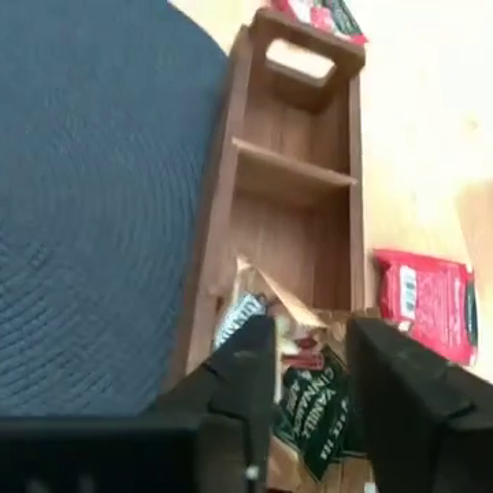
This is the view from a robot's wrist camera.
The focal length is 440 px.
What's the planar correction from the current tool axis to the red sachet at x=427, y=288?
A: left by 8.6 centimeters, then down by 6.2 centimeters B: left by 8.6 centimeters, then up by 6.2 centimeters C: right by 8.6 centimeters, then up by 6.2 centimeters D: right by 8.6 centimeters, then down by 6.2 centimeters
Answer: D
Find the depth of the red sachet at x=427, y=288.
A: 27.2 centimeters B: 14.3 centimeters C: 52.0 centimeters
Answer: A
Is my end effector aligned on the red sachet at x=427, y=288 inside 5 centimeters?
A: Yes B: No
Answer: B
